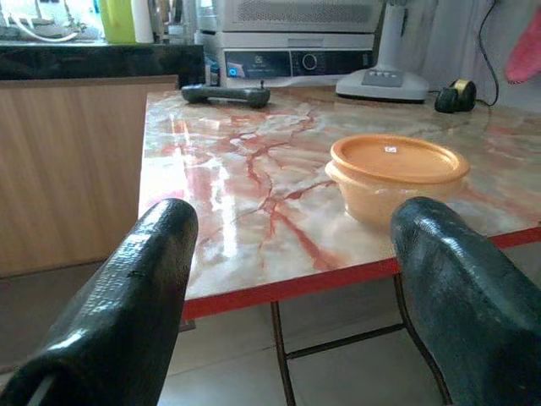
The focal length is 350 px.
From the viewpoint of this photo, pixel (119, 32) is 1.125 m away.
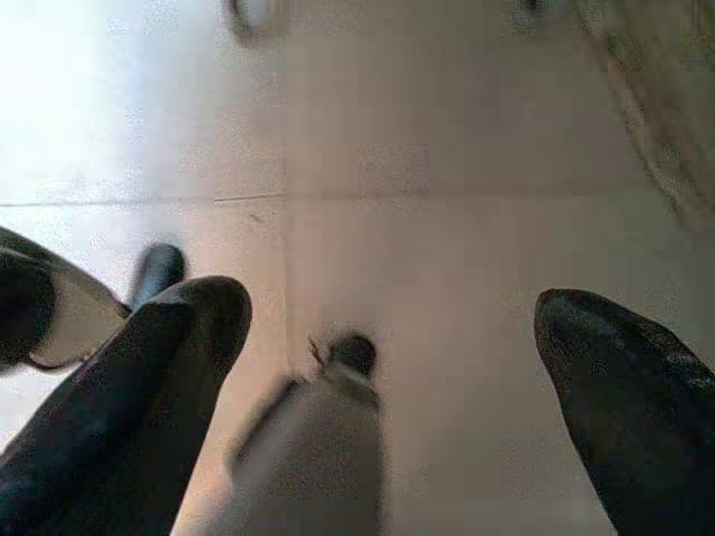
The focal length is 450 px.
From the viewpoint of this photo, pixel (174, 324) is 0.070 m away.
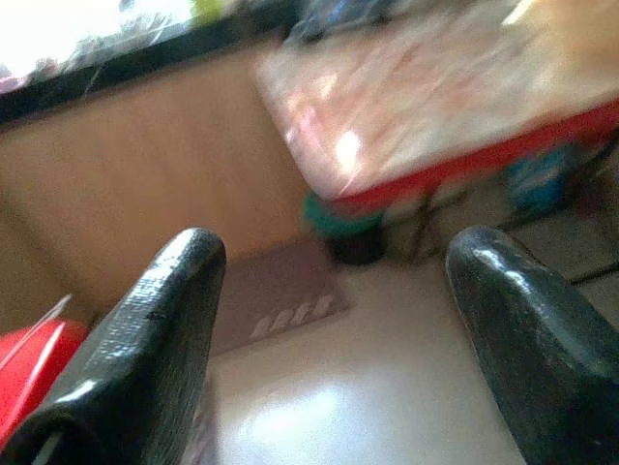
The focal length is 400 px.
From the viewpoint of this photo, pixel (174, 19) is 1.182 m away.
